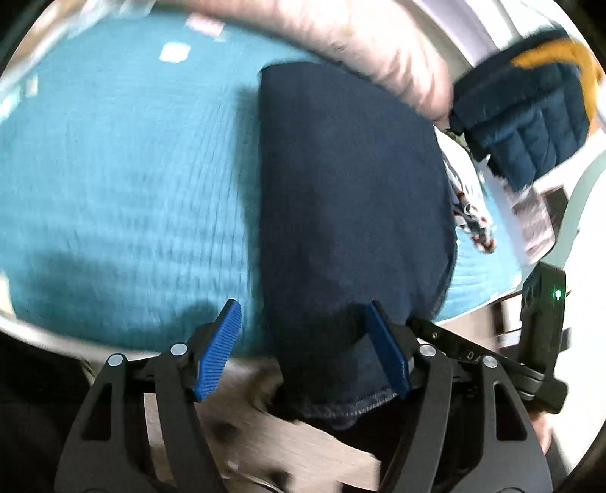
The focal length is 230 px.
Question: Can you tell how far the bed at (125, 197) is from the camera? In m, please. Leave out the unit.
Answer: 0.144

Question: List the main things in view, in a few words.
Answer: Dark folded cloth, blue textured cover, pink fabric, quilted dark item, black gripper with blue fingertips

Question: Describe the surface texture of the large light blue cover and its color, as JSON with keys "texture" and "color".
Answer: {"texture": "ribbed", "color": "light blue"}

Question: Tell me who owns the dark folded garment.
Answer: Can't tell from the photo.

